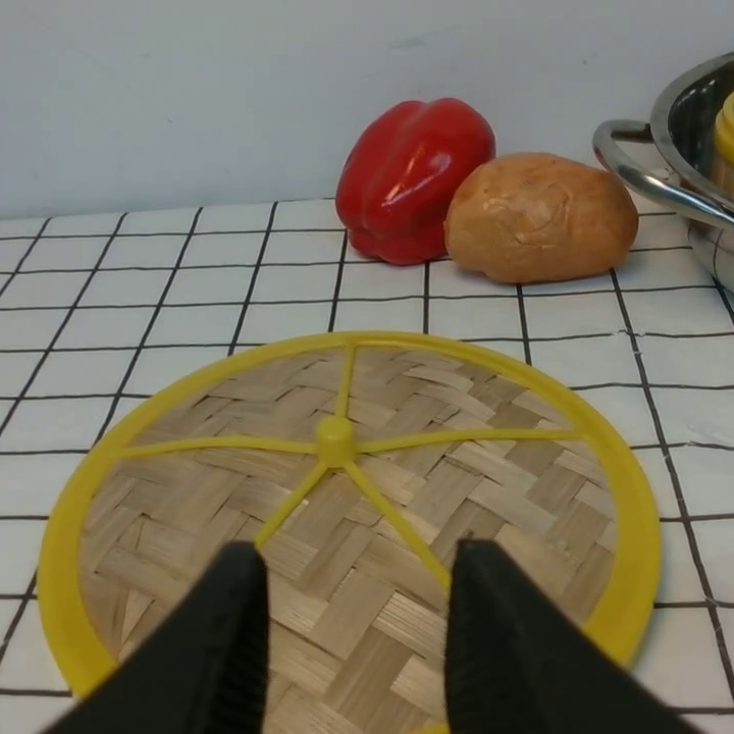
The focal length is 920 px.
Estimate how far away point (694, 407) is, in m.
0.377
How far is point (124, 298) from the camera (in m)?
0.489
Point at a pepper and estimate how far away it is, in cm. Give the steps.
Pixel: (423, 144)
Opposite edges: (370, 257), (450, 97)
Span in pixels = √((450 - 370)² + (257 - 97)²) = 179 px
Physical span ≈ 9.0 cm
Depth = focal length · physical span / span in pixels = 920 · 9.0 / 179 = 46.3 cm
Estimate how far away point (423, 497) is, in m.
0.327
